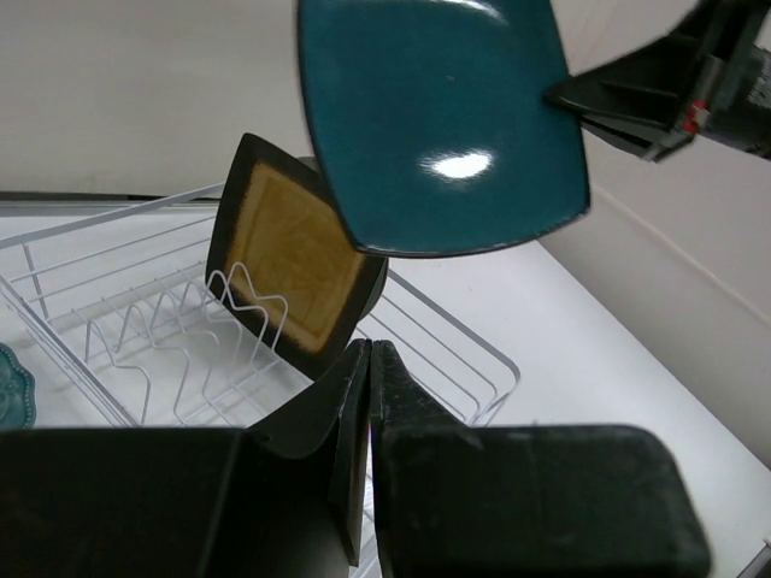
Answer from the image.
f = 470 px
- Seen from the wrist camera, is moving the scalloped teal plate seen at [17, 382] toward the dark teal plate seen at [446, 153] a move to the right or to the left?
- right
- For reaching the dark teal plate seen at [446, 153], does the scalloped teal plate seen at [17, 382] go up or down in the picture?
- up
